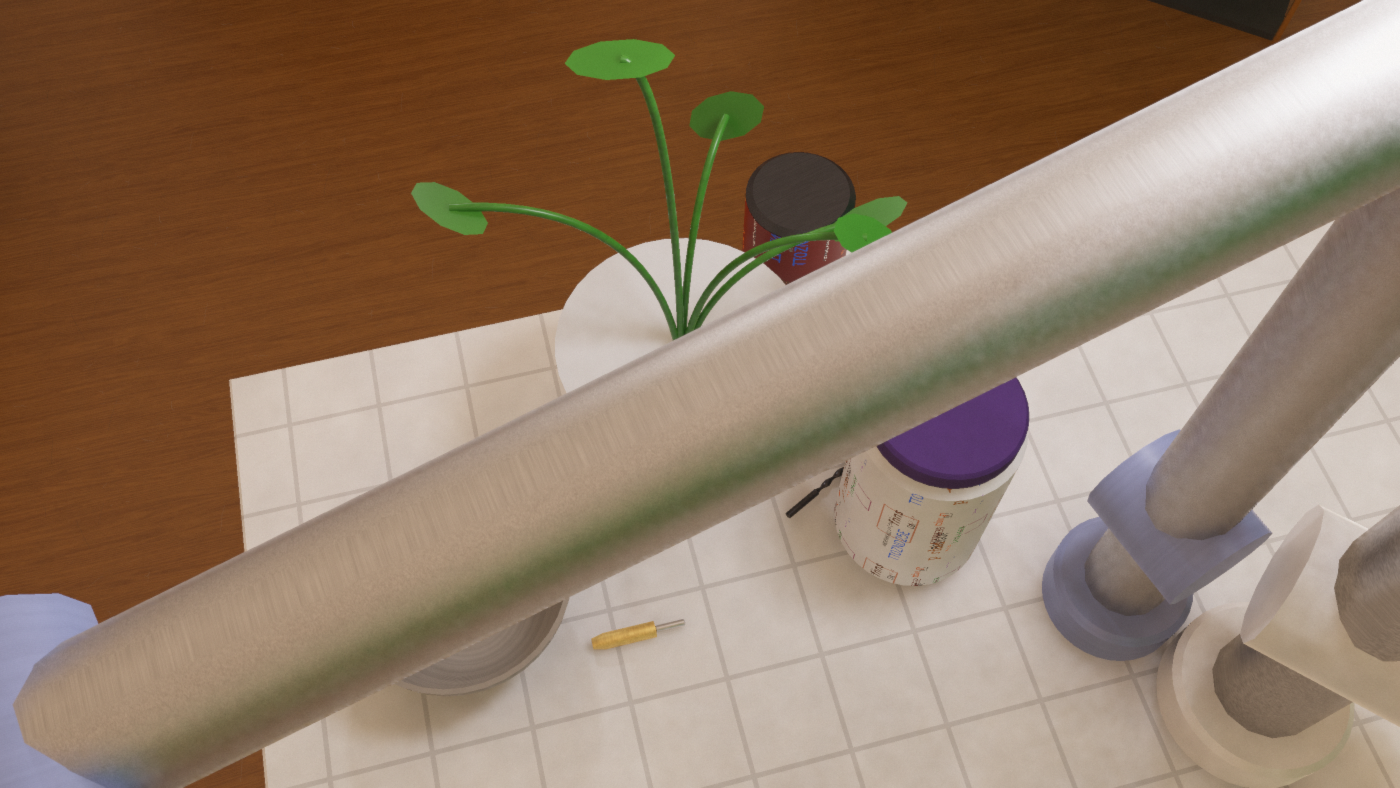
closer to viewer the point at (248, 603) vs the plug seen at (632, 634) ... The point at (248, 603)
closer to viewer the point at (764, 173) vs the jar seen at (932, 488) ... The jar seen at (932, 488)
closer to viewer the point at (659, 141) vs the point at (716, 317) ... The point at (659, 141)
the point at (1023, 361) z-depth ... 31.0 centimeters
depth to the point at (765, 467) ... 30.3 centimeters
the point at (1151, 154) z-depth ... 30.2 centimeters
